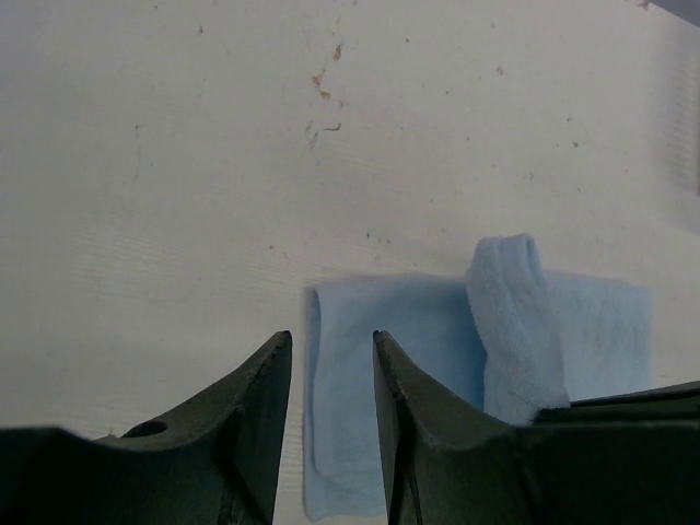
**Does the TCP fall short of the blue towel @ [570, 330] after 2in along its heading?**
yes

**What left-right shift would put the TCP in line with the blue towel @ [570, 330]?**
Approximately 8.3in right.

